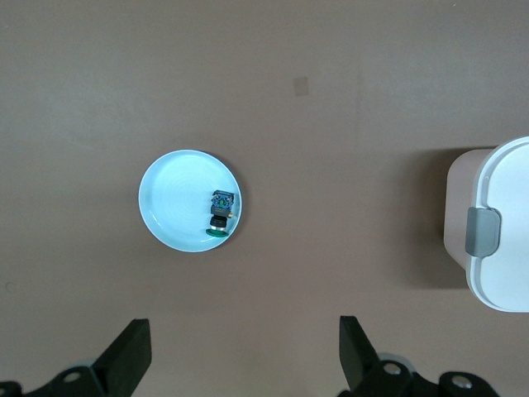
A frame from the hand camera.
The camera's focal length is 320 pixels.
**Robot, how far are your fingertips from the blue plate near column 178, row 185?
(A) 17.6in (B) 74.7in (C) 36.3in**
(A)

